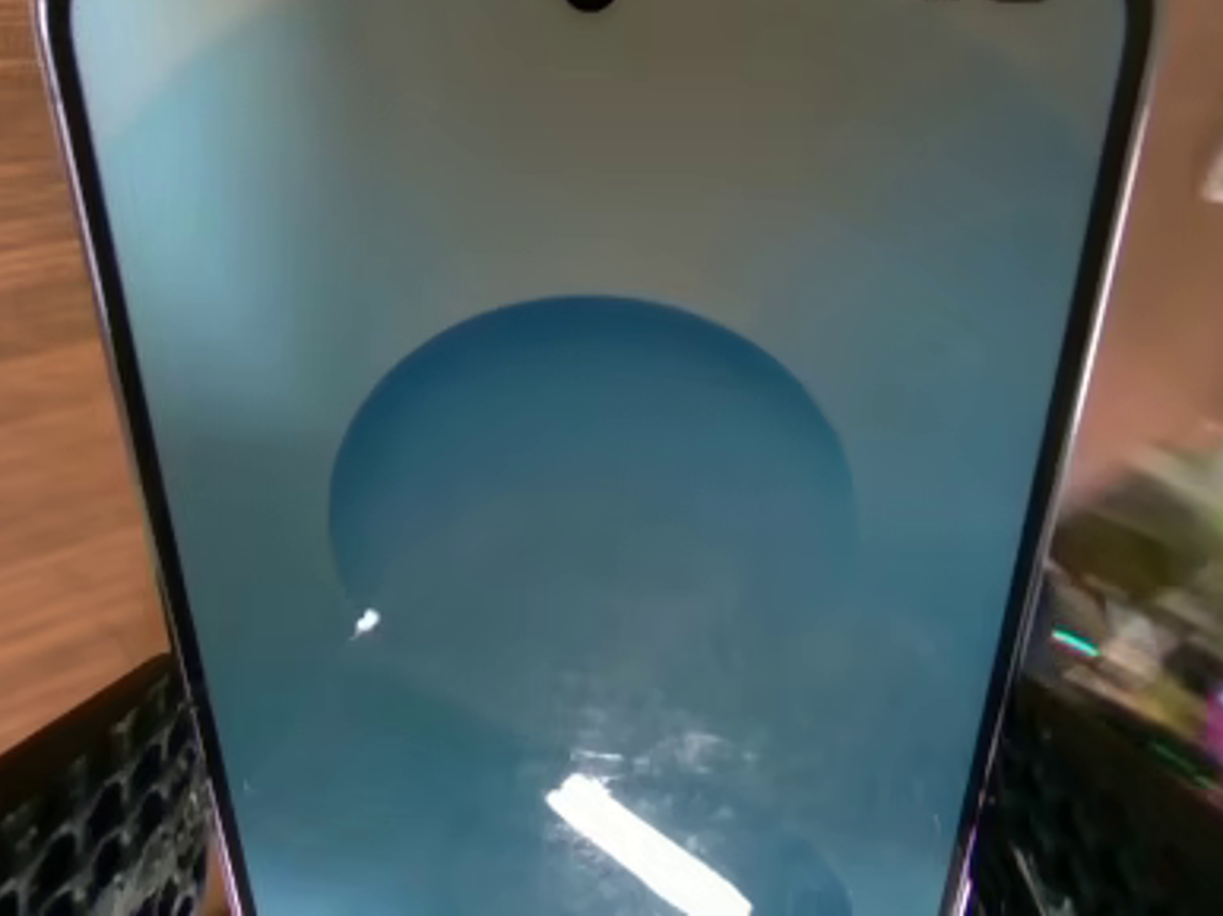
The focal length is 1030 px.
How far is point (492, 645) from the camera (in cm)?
8.6
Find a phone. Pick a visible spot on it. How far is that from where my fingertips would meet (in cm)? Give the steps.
Where the fingertips would meet: at (591, 712), depth ≈ 9.5 cm
Phone: at (603, 185), depth ≈ 7.0 cm
Ahead = object depth - fingertip depth = 7.0 - 9.5 = -2.5 cm
Right of the fingertips ≈ 0.1 cm
Down from the fingertips ≈ -4.5 cm
Total distance = √(ahead² + right² + down²) = √((-2.5)² + 0.1² + (-4.5)²) = 5.1 cm
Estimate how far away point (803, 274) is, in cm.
7.3
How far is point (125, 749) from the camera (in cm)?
8.0
